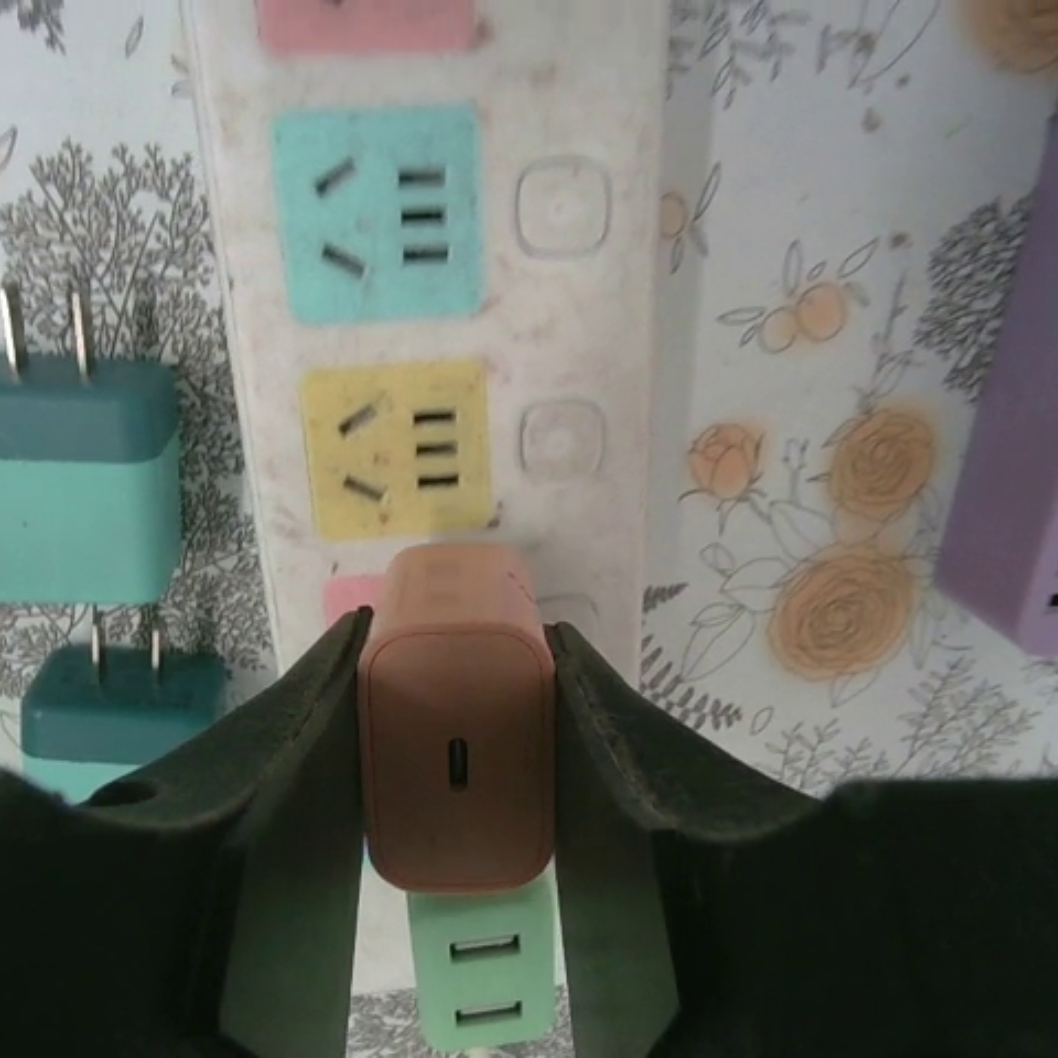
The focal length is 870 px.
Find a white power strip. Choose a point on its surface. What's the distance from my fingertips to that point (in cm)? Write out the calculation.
Where the fingertips would meet: pixel (459, 637), depth ≈ 14.9 cm
White power strip: pixel (422, 331), depth ≈ 15.4 cm
Ahead = object depth - fingertip depth = 15.4 - 14.9 = 0.5 cm
Right of the fingertips ≈ -0.7 cm
Down from the fingertips ≈ -5.4 cm
Straight-line distance = √(ahead² + right² + down²) = √(0.5² + (-0.7)² + (-5.4)²) = 5.5 cm
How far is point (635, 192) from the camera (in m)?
0.149
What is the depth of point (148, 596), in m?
0.175
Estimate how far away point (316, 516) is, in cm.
16.6
